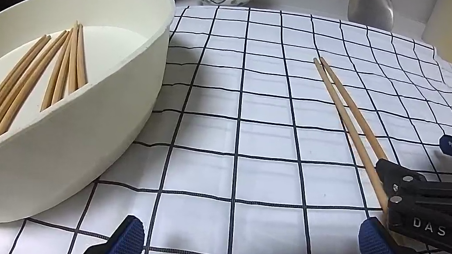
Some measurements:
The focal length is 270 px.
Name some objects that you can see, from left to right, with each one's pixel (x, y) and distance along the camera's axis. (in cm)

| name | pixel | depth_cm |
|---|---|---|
| wooden chopstick | [58, 93] | 17.5 |
| wooden chopstick | [72, 79] | 18.7 |
| wooden chopstick | [81, 71] | 19.8 |

